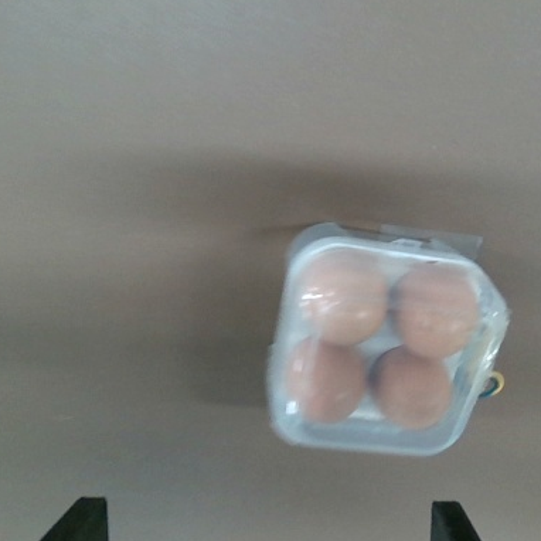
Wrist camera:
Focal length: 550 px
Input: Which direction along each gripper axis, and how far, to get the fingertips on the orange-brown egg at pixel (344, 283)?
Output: Right: 2.8 centimeters, up: 6.3 centimeters, forward: 9.3 centimeters.
